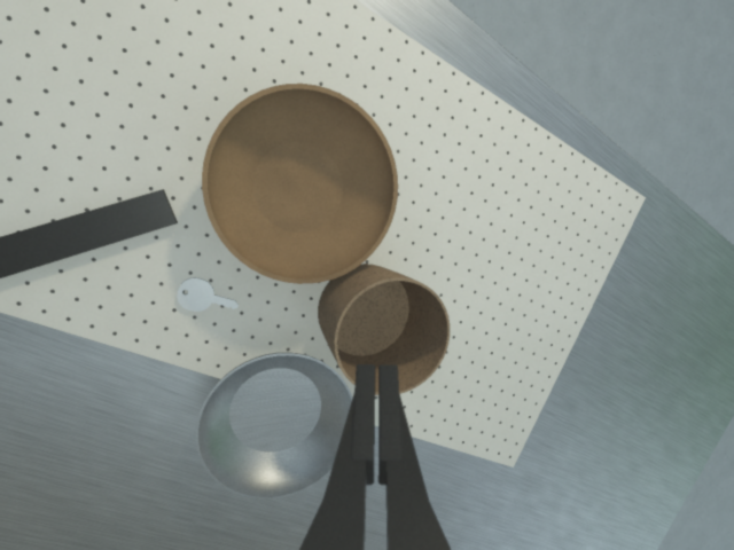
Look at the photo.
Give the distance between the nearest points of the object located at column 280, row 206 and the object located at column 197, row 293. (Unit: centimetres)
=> 4.0
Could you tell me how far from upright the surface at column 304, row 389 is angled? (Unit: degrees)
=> 90
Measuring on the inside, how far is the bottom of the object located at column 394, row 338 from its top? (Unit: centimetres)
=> 6.5
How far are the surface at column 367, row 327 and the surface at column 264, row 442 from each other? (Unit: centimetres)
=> 12.3
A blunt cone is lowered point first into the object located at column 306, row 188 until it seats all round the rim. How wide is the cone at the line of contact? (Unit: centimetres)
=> 12.3
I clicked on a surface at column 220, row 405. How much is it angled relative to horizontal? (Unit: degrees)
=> 43
